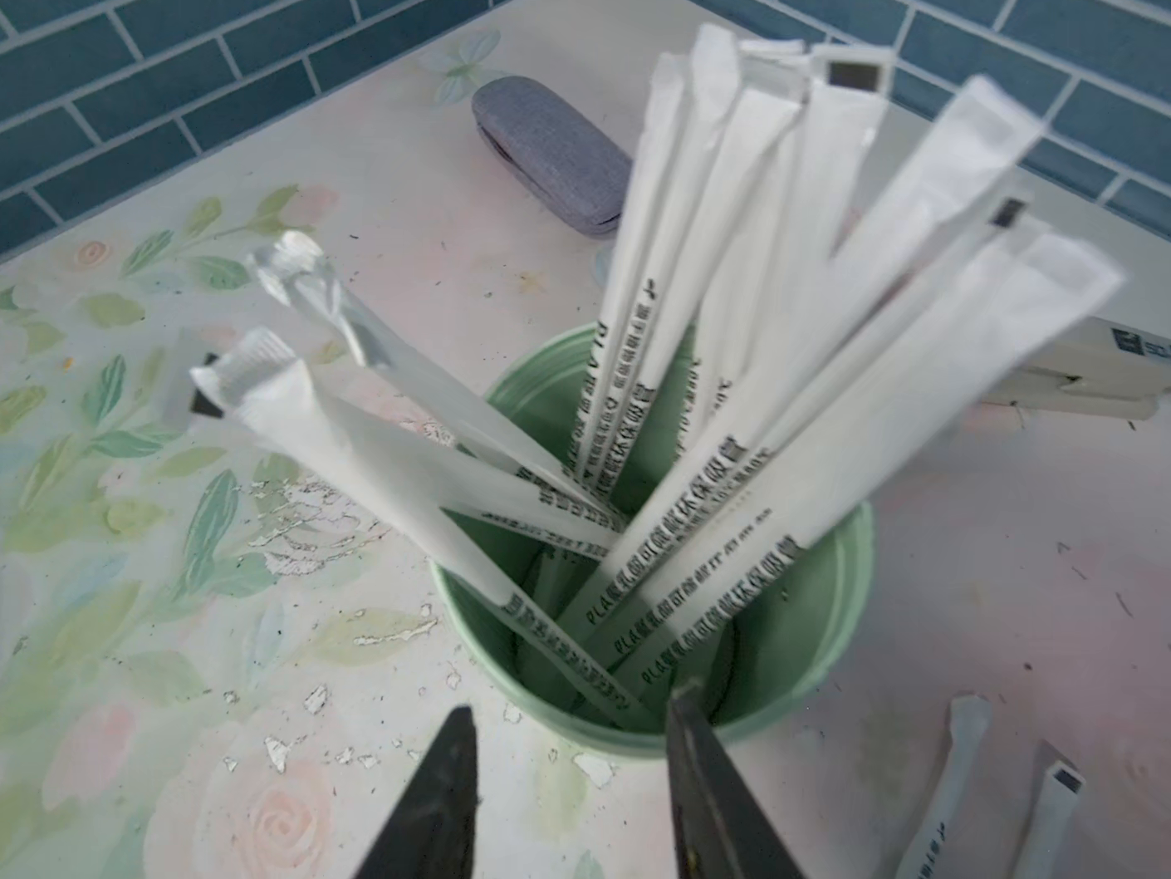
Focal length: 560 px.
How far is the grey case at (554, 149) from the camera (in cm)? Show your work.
Actual span ≈ 6.5 cm
Opposite edges: (523, 183), (585, 117)
Span in the image = √((585 - 523)² + (183 - 117)²) = 91 px
Distance = focal length × actual span / span in the image = 560 × 6.5 / 91 = 40.0 cm
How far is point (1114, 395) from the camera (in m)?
0.304
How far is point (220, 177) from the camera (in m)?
0.447
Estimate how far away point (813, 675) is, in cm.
11.7
